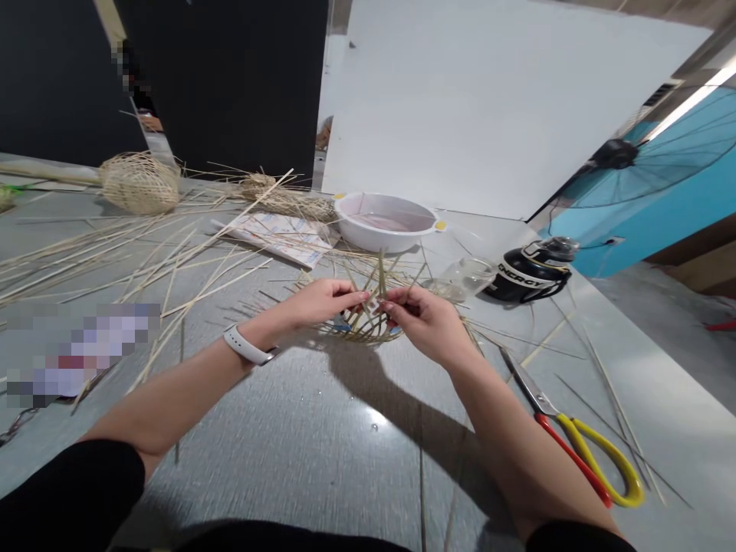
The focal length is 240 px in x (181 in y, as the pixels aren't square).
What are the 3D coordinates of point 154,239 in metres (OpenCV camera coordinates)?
(-0.503, -0.114, 0.492)

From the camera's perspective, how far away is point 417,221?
74.2 centimetres

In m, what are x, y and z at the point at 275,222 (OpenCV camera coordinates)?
(-0.265, -0.200, 0.647)

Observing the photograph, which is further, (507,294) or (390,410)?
(507,294)

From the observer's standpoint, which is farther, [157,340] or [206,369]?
[157,340]

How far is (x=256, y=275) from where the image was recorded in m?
0.477

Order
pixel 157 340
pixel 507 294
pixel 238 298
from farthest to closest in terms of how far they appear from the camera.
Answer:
pixel 507 294 → pixel 238 298 → pixel 157 340

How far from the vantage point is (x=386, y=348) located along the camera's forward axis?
1.374 feet

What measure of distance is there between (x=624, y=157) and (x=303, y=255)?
6.980ft

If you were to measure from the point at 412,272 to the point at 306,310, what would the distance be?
40.8 centimetres

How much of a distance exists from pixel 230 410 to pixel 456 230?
91.7 cm

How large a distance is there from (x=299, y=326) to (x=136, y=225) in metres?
0.641

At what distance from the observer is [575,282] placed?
0.756 metres

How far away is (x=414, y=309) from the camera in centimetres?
31.2

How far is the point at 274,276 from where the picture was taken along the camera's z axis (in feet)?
1.591

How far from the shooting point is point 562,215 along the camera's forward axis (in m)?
2.144

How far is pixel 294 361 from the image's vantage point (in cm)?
35.6

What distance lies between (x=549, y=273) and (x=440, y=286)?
0.636ft

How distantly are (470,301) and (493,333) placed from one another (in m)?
0.098

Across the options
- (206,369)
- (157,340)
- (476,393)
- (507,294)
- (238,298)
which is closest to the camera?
(206,369)

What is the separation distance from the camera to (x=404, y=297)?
305 mm

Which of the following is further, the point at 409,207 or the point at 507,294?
the point at 409,207

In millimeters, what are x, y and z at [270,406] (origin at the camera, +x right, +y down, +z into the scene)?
(-129, 225, 301)
